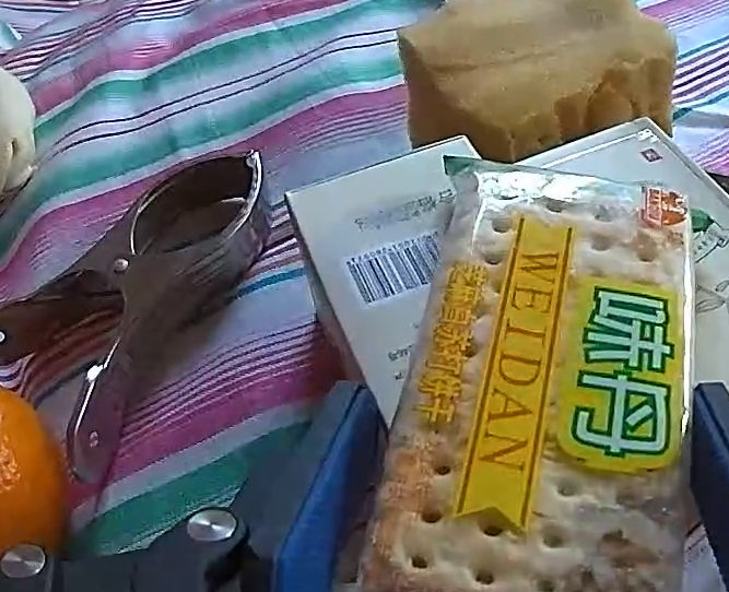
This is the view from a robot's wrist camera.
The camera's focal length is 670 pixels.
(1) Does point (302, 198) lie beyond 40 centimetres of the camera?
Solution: No
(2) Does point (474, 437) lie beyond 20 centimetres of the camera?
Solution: No
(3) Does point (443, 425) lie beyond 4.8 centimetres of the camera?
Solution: Yes
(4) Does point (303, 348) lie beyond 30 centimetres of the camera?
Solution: No
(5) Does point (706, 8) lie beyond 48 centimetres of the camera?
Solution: No
